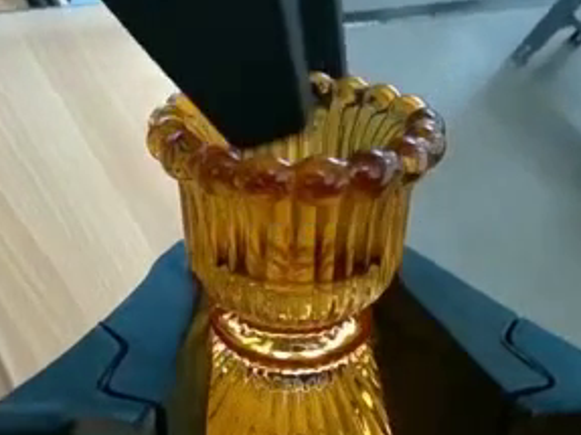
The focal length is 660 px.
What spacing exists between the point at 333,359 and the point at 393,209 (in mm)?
24

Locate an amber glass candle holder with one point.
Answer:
[290,239]

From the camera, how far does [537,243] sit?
7.164ft

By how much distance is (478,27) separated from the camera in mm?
2954

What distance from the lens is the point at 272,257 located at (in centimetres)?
7.8

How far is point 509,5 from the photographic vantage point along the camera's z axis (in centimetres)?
325.9

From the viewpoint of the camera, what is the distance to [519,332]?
77mm

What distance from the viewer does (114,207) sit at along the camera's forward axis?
335 mm

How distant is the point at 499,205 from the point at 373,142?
2235 mm

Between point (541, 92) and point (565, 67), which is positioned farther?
point (565, 67)

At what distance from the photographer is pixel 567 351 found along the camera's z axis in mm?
73

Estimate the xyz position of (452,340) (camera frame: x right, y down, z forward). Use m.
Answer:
(0.017, 0.013, 0.075)

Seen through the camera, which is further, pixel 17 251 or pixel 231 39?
pixel 17 251

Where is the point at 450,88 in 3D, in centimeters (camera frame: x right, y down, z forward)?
(60.6, -50.0, 253.9)

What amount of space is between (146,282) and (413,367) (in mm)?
36

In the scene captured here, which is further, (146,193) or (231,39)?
(146,193)

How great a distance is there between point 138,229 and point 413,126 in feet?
0.88

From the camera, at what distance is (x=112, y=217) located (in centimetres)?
33.1
